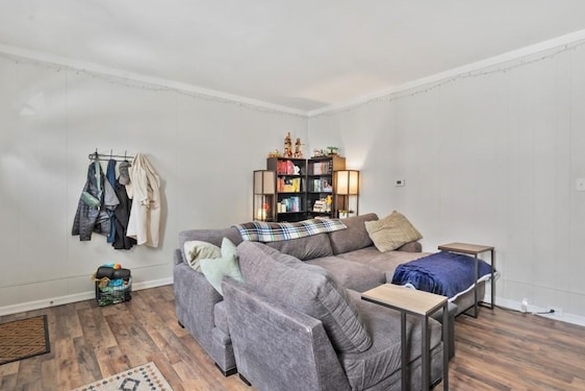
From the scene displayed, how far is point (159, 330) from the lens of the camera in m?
2.90

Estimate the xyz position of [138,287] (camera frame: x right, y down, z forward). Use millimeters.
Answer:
(-1976, 1182, 4078)

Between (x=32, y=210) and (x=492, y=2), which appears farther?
(x=32, y=210)

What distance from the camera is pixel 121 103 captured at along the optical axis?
400 cm

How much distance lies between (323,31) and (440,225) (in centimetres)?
267

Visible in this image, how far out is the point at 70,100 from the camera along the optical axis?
3663mm

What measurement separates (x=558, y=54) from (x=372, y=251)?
273 cm

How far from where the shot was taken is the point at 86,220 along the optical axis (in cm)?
368

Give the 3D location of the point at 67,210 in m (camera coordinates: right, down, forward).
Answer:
(-2.57, 0.17, 3.63)

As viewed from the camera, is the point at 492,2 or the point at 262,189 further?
the point at 262,189

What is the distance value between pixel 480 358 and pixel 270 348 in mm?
1753

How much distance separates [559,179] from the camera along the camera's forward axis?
10.2 feet

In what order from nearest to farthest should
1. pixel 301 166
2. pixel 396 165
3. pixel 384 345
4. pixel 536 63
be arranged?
pixel 384 345
pixel 536 63
pixel 396 165
pixel 301 166

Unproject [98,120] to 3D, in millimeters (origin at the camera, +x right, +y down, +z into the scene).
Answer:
(-2324, -894, 3833)

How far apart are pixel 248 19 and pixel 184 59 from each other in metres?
1.21

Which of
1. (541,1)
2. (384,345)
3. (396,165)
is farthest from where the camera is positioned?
(396,165)

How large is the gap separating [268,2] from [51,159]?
289cm

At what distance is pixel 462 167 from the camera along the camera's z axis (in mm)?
3813

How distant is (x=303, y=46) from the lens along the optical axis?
327 cm

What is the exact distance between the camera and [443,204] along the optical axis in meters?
3.98

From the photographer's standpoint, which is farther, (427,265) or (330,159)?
(330,159)

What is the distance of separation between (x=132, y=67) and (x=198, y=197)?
71.9 inches

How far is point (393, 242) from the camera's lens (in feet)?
13.1
